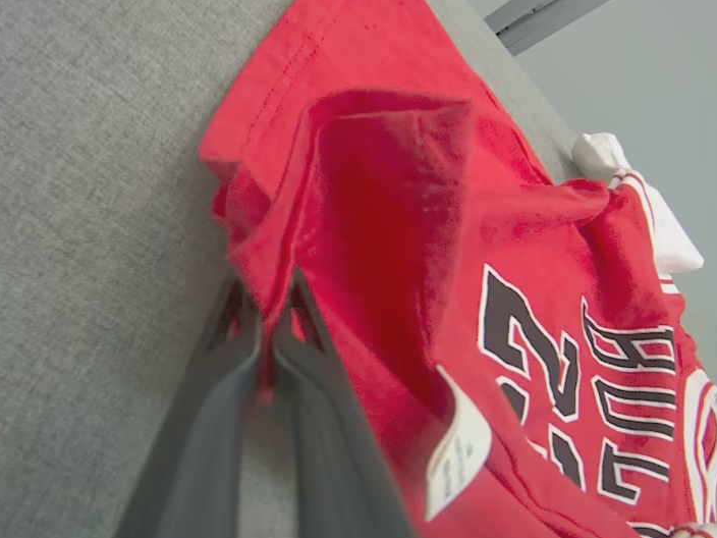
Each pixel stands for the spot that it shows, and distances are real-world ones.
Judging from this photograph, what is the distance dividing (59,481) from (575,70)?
2.786 feet

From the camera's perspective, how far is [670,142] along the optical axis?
0.84 m

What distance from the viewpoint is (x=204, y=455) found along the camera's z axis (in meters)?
0.06

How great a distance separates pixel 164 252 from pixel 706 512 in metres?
0.34

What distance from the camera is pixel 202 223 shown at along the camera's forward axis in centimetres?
13.6

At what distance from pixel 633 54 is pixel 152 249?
81.3 centimetres

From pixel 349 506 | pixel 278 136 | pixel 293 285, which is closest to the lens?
pixel 349 506

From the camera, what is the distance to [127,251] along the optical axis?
119 mm

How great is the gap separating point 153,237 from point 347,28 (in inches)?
5.12

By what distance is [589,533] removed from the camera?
0.21 metres

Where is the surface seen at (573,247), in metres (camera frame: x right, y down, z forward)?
(0.118, -0.013, 0.305)

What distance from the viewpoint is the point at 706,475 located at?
1.107 ft

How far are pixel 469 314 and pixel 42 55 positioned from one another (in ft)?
0.58

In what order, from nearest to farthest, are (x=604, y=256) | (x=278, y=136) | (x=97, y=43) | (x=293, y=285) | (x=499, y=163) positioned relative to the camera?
(x=293, y=285), (x=97, y=43), (x=278, y=136), (x=499, y=163), (x=604, y=256)

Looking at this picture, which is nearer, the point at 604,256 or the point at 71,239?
the point at 71,239

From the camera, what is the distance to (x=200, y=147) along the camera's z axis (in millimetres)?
141

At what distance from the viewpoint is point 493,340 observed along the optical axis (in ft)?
0.73

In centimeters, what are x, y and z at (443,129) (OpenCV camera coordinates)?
(2.1, -3.6, 13.2)

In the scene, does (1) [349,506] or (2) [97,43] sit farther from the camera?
(2) [97,43]

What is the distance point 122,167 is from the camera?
4.82 inches

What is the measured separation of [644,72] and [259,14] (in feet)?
2.47

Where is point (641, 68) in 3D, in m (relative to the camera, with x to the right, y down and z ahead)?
(0.390, -0.281, 0.764)

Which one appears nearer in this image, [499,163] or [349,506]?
[349,506]
